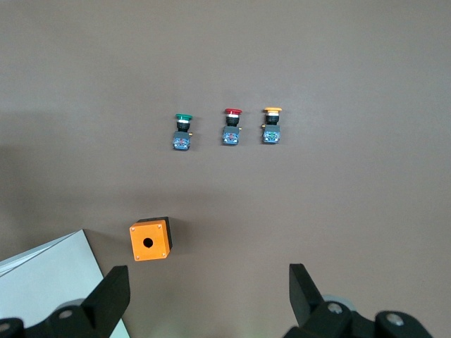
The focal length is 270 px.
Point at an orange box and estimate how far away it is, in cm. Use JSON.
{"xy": [151, 232], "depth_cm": 58.9}
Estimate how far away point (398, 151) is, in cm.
62.5
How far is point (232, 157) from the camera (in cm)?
63.3
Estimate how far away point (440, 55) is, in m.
0.602
